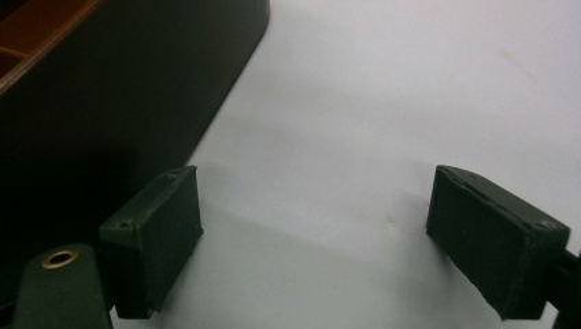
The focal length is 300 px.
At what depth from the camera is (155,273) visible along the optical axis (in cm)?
7.2

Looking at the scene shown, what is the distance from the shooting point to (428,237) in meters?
0.129

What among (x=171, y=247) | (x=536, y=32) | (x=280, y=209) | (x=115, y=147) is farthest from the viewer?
(x=536, y=32)

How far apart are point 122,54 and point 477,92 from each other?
0.573 ft

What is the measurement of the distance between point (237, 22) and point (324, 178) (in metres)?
0.098

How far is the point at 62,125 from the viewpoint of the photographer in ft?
0.283

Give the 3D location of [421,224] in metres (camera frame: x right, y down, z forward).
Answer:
(0.059, 0.027, 0.132)

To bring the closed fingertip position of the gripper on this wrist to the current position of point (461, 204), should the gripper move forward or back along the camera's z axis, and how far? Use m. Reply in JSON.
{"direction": "back", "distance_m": 0.027}

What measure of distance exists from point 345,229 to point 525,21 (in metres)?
0.186

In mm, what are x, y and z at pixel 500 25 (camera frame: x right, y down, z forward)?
(137, -90, 191)

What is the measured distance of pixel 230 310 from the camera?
11.9cm

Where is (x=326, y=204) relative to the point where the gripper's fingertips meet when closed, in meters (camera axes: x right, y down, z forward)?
(0.008, 0.012, 0.026)

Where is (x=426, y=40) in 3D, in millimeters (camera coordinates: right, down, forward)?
(87, -79, 188)

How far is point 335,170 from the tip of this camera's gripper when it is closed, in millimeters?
37

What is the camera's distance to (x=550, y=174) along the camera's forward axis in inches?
5.51

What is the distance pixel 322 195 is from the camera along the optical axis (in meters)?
0.141

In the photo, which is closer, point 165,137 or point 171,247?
point 171,247

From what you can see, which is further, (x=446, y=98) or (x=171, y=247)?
(x=446, y=98)

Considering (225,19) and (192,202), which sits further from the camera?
(225,19)

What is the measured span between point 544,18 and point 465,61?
69 millimetres

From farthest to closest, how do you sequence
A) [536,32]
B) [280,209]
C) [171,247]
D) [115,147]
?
1. [536,32]
2. [280,209]
3. [115,147]
4. [171,247]

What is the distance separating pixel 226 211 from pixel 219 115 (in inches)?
2.26

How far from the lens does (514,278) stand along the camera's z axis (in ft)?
0.219

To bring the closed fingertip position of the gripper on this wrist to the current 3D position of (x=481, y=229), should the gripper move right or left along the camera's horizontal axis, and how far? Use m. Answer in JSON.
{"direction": "right", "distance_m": 0.041}

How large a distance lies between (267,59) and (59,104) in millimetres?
125

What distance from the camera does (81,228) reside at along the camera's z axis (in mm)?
85

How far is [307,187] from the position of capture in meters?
0.144
